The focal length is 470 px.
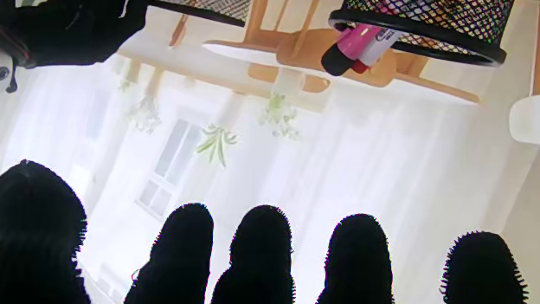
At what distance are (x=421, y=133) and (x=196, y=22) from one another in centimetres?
43.0

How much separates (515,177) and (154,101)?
1.831 feet

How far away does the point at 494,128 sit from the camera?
0.477 metres

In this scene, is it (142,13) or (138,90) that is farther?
(138,90)

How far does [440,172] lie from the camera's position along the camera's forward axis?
49.2 cm

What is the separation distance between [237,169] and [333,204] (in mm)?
152

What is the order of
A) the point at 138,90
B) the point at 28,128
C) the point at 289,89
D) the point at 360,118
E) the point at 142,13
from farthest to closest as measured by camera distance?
the point at 28,128, the point at 138,90, the point at 289,89, the point at 360,118, the point at 142,13

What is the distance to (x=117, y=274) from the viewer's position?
713 mm

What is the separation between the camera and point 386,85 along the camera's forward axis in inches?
21.39

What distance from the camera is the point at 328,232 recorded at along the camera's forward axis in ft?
1.773

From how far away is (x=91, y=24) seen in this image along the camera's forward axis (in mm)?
435

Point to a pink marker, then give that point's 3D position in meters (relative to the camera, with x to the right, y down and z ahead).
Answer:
[368,42], at (0.056, -0.062, 0.275)

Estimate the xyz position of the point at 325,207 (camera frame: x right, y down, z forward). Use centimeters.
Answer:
(6.3, 6.4, 54.8)

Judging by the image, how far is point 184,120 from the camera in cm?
73.6

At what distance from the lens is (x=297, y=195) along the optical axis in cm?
57.0

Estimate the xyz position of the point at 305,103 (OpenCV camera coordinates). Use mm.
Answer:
(44, -60, 595)

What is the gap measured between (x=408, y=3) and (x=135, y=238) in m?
0.599

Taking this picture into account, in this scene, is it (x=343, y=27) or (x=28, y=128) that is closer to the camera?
(x=343, y=27)
